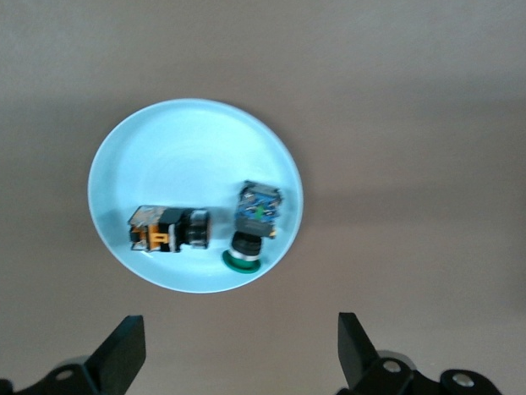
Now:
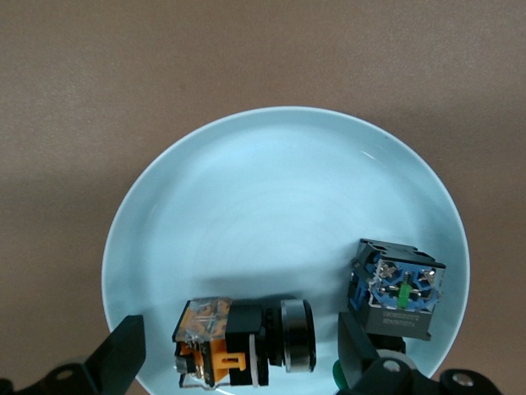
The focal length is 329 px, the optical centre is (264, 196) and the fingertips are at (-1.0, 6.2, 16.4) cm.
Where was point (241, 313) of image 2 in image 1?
[169, 213]
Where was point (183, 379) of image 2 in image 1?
[133, 246]
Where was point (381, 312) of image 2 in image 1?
[244, 221]
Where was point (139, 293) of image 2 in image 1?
[110, 198]
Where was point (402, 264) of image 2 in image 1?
[260, 195]
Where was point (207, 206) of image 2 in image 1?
[155, 150]
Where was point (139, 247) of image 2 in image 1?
[111, 170]
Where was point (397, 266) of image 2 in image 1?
[256, 196]
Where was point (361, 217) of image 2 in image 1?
[246, 167]
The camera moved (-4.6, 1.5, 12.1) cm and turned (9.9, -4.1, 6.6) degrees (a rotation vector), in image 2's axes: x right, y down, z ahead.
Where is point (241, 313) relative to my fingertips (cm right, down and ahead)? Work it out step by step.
In image 1: (169, 213)
Lens distortion: small
With the camera's turn undone = (169, 213) rotated by (-9.9, 4.1, -6.6) degrees = (198, 280)
Shift in x = 198 - 241 = -43 px
Pixels from centre = 198 - 264 = -66 px
Depth = (focal length * move right - pixels from centre * move ahead) / shift = (329 * (-4.6) - (-66) * 12.1) / (-43) = (-1513.4 - (-798.6)) / (-43) = -714.8 / (-43) = 16.6 cm
Right of the camera = (x - centre x) * depth / focal length = (241 - 264) * 16.6 / 329 = -1.2 cm
Down from the camera = (y - centre y) * depth / focal length = (313 - 196) * 16.6 / 329 = 5.9 cm
From the fingertips = (right, down, depth) - fingertips = (-1.2, 5.9, 16.6) - (-1.0, 6.2, 16.4) = (-0.2, -0.3, 0.2) cm
Is that point where the fingertips would close? yes
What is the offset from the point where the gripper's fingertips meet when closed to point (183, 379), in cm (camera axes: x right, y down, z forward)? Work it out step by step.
In image 1: (133, 246)
Lens distortion: small
With the camera's turn undone = (133, 246) rotated by (-9.9, 4.1, -6.6) degrees = (164, 318)
Shift in y = 318 - 379 = -61 px
Pixels from centre = 318 - 196 = 122 px
Depth = (focal length * move down - pixels from centre * move ahead) / shift = (329 * 1.5 - 122 * 12.1) / (-61) = (493.5 - 1476.2) / (-61) = -982.7 / (-61) = 16.1 cm
Right of the camera = (x - centre x) * depth / focal length = (183 - 264) * 16.1 / 329 = -4.0 cm
Down from the camera = (y - centre y) * depth / focal length = (379 - 196) * 16.1 / 329 = 9.0 cm
From the fingertips = (right, down, depth) - fingertips = (-4.0, 9.0, 16.1) - (-1.0, 6.2, 16.4) = (-3.0, 2.8, -0.3) cm
Is that point where the fingertips would close? no
